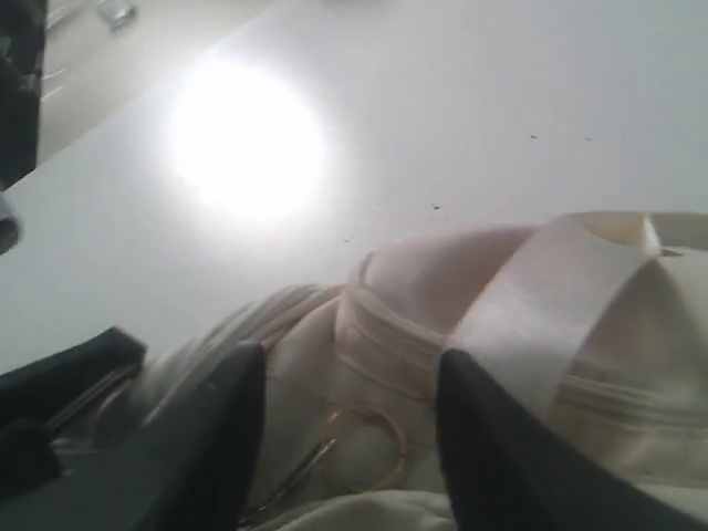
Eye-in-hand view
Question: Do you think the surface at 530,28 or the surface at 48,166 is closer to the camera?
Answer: surface at 530,28

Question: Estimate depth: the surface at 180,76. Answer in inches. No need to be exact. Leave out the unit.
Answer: 34

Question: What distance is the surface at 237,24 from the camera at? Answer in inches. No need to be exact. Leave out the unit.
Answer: 35

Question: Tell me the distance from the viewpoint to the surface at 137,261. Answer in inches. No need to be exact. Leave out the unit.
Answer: 23

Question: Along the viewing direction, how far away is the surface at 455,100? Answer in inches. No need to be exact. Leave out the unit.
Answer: 19

